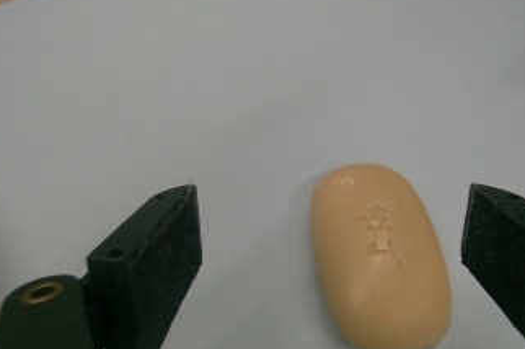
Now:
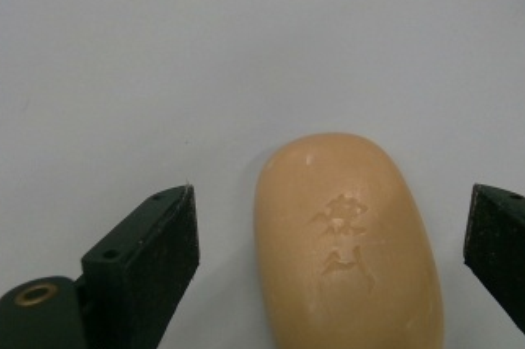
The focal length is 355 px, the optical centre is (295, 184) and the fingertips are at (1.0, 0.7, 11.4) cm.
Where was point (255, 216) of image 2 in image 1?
[312, 219]
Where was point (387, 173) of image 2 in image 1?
[408, 192]
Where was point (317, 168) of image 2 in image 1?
[358, 186]
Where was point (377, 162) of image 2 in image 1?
[400, 184]
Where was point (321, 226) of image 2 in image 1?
[363, 224]
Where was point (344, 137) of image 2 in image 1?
[375, 167]
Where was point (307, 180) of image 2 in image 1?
[352, 194]
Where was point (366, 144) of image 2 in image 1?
[391, 172]
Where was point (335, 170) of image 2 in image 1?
[371, 188]
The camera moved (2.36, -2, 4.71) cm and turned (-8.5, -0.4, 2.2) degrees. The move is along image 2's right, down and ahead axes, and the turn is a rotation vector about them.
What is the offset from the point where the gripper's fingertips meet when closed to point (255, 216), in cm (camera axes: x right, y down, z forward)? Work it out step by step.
In image 1: (312, 219)
Lens distortion: small
With the camera's turn undone = (312, 219) rotated by (8.5, 0.4, -2.2) degrees = (315, 165)
Disparity in x = 315 − 255 = 60 px
Pixels from centre = 315 − 295 = 20 px
Depth = (focal length × move right − pixels from centre × move ahead) ÷ disparity = (355 × 2.36 − 20 × 4.71) ÷ 60 = (837.8 − 94.2) ÷ 60 = 743.6 ÷ 60 = 12.4 cm
Right of the camera = (x − centre x) × depth ÷ focal length = (255 − 295) × 12.4 ÷ 355 = -1.4 cm
Down from the camera = (y − centre y) × depth ÷ focal length = (216 − 184) × 12.4 ÷ 355 = 1.1 cm
Offset = (right, down, depth) − fingertips = (-1.4, 1.1, 12.4) − (1.0, 0.7, 11.4) = (-2.4, 0.4, 1.0) cm
Between the fingers? maybe
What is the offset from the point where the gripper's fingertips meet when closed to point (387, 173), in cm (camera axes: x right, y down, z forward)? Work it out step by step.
In image 1: (408, 192)
Lens distortion: small
With the camera's turn undone = (408, 192) rotated by (8.5, 0.4, -2.2) degrees = (411, 135)
Disparity in y = 135 − 173 = -38 px
Pixels from centre = 135 − 184 = -49 px
Depth = (focal length × move down − pixels from centre × move ahead) ÷ disparity = (355 × (-2) − (-49) × 4.71) ÷ (-38) = (-710 − (-230.79)) ÷ (-38) = -479.21 ÷ (-38) = 12.6 cm
Right of the camera = (x − centre x) × depth ÷ focal length = (387 − 295) × 12.6 ÷ 355 = 3.3 cm
Down from the camera = (y − centre y) × depth ÷ focal length = (173 − 184) × 12.6 ÷ 355 = -0.4 cm
Offset = (right, down, depth) − fingertips = (3.3, -0.4, 12.6) − (1.0, 0.7, 11.4) = (2.3, -1.1, 1.2) cm
Between the fingers? no
